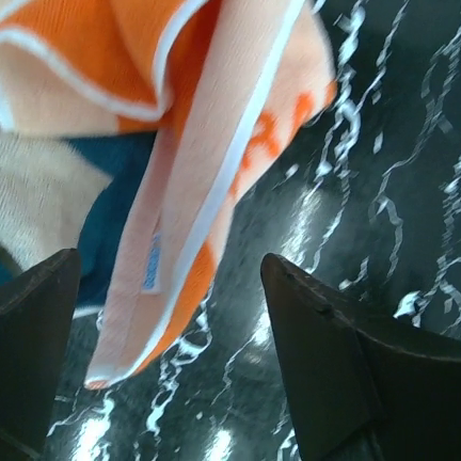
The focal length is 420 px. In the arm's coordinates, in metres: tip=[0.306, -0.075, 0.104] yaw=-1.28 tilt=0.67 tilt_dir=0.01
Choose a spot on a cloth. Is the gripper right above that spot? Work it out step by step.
Cloth: pixel (192, 45)
Where the gripper would land: (166, 254)
Offset right in the image ≈ 0.014 m
Offset up in the image ≈ 0.079 m
Image right, in the arm's axes = (cos(yaw), sin(yaw)) = (cos(-1.28), sin(-1.28)) = (0.287, -0.958)
Image up, in the arm's axes = (-sin(yaw), cos(yaw)) = (0.958, 0.287)
Move = offset right × image right + offset up × image up = 0.014 × (0.287, -0.958) + 0.079 × (0.958, 0.287) = (0.080, 0.009) m
New position = tip + move = (0.306, -0.075) + (0.080, 0.009) = (0.386, -0.066) m
Length of the move = √(0.080² + 0.009²) = 0.081 m
Lined up (within 0.02 m)? 0.081 ≥ 0.02, so no
